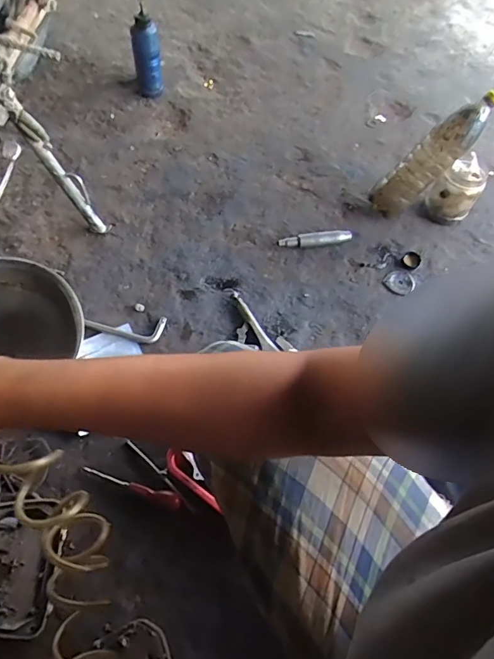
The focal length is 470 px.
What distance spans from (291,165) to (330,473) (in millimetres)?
970

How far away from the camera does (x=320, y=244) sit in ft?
3.548

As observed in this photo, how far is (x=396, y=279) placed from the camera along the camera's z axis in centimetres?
105.1

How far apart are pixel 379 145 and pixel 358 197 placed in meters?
0.227

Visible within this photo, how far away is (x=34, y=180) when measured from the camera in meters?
1.161

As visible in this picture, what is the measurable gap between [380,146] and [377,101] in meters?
0.206

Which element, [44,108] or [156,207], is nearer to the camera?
[156,207]

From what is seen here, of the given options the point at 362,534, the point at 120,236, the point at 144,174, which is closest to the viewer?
the point at 362,534

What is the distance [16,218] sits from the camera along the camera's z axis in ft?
3.594

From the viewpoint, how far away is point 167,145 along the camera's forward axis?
1251 mm

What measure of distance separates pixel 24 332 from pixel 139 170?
0.521 meters

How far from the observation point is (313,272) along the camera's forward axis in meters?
1.051

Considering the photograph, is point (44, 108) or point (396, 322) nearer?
point (396, 322)

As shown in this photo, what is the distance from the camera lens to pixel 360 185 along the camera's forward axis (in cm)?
119.0

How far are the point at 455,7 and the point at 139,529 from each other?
197.5cm

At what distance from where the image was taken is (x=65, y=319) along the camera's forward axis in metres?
0.936

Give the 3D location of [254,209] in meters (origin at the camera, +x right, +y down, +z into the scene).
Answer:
(0.018, -0.297, 1.151)

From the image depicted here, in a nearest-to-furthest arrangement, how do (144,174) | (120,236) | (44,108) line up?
(120,236)
(144,174)
(44,108)

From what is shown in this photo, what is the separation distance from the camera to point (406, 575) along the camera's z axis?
29.5 centimetres

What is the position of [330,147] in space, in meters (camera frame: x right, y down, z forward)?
(0.227, -0.494, 1.265)

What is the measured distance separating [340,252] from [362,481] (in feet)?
2.328

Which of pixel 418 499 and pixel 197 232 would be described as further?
pixel 197 232

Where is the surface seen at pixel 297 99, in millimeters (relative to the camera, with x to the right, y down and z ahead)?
(150, -687, 1393)
